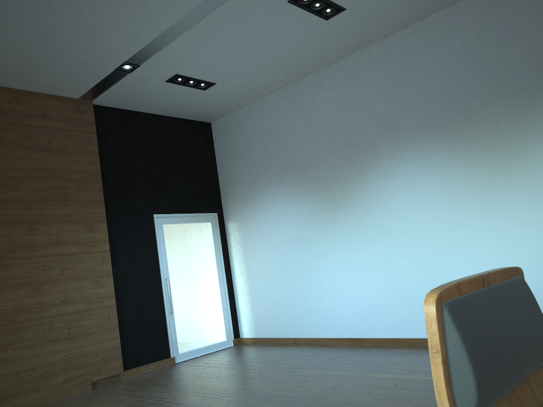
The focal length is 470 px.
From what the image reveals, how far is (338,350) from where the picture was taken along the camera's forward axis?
5971 mm

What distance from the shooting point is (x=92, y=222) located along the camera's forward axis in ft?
19.8

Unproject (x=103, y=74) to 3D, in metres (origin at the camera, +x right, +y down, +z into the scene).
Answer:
(-2.00, -1.79, 5.60)

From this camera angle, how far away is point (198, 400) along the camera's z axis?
4532 millimetres

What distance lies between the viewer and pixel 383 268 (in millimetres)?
5814

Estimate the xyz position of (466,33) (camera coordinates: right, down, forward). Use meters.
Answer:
(2.08, -2.06, 5.03)

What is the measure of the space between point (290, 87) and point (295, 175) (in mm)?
1272

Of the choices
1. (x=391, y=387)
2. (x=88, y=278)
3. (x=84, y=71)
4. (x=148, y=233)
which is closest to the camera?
(x=391, y=387)

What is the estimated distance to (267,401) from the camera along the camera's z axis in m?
4.16

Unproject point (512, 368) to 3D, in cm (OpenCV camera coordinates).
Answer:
(40, 24, 78)

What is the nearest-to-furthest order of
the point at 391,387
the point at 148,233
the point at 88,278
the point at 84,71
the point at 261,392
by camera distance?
the point at 391,387, the point at 261,392, the point at 84,71, the point at 88,278, the point at 148,233

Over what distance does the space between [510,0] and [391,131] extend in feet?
5.78

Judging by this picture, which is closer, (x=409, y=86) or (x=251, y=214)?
(x=409, y=86)

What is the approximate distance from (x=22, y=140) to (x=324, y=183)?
3.79 metres

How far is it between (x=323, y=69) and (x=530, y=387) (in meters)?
5.95

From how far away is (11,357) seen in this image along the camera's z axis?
5.13 meters

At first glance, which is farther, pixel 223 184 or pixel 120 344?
pixel 223 184

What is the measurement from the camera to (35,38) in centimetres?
461

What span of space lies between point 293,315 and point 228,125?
322 centimetres

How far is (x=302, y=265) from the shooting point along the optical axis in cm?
669

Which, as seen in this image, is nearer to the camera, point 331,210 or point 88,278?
point 88,278

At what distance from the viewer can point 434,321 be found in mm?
703

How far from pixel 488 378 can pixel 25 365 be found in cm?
561
